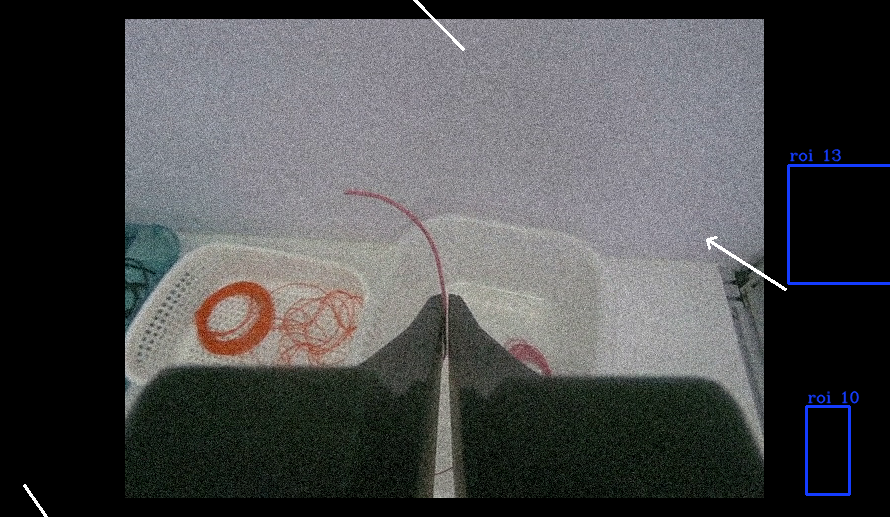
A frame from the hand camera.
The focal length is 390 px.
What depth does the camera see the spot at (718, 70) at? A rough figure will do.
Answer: 15 inches.
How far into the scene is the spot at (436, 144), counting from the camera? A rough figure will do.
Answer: 19 inches.
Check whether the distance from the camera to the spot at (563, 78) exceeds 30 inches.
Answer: Nope.
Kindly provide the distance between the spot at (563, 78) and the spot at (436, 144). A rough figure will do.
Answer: 7 inches.
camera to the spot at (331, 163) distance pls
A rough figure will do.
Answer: 21 inches.
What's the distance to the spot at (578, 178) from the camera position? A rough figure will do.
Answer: 20 inches.
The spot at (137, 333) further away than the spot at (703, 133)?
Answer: Yep.
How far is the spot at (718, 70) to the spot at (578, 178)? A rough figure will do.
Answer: 7 inches.
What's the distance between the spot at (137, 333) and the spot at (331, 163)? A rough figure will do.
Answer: 15 inches.
